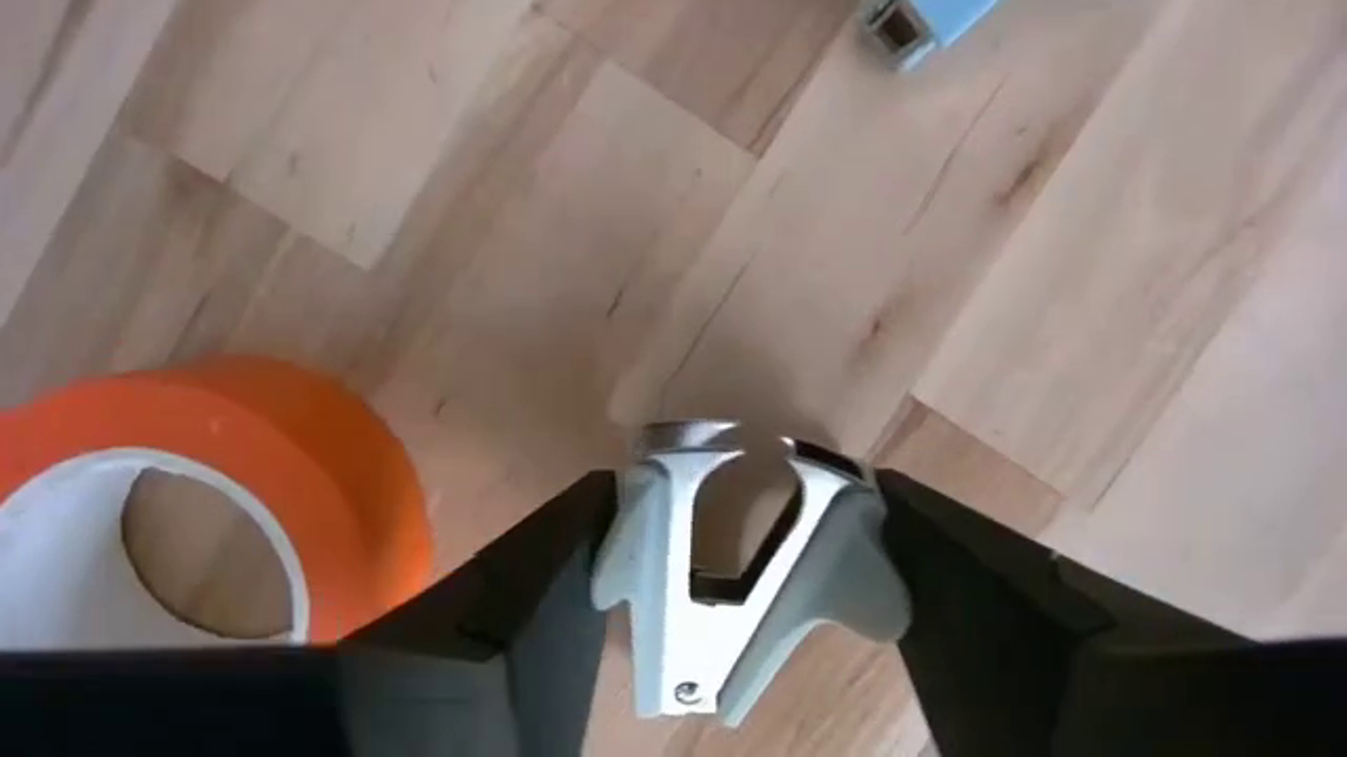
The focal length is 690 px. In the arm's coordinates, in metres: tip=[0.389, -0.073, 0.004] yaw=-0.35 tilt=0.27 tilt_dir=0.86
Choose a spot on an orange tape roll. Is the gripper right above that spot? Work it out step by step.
Orange tape roll: pixel (245, 423)
Where the gripper would land: (753, 498)
Error right in the picture ≈ -0.071 m
Error up in the picture ≈ 0.016 m
Picture right, in the arm's axes = (cos(yaw), sin(yaw)) = (cos(-0.35), sin(-0.35)) = (0.939, -0.343)
Picture up, in the arm's axes = (-sin(yaw), cos(yaw)) = (0.343, 0.939)
Move = error right × picture right + error up × picture up = -0.071 × (0.939, -0.343) + 0.016 × (0.343, 0.939) = (-0.061, 0.039) m
Target = tip + move = (0.389, -0.073) + (-0.061, 0.039) = (0.328, -0.034) m
Length of the move = √((-0.061)² + 0.039²) = 0.072 m
Lined up (within 0.02 m)? 0.072 ≥ 0.02, so no
